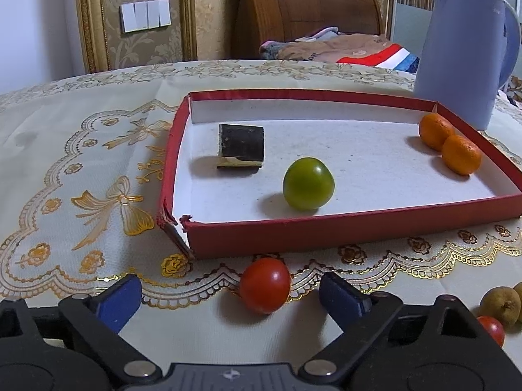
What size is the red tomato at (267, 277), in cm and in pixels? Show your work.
Real size ≈ 2.8 cm
Opposite edges: (257, 313), (273, 257)
Size in the image = √((273 − 257)² + (313 − 257)²) = 58 px
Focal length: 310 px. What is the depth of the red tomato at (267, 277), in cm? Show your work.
Distance from the camera = focal length × real size / size in the image = 310 × 2.8 / 58 = 15.0 cm
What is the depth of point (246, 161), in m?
0.23
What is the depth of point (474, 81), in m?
0.32
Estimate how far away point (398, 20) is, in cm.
273.3
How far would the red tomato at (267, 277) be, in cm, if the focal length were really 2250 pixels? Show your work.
Distance from the camera = focal length × real size / size in the image = 2250 × 2.8 / 58 = 108.6 cm
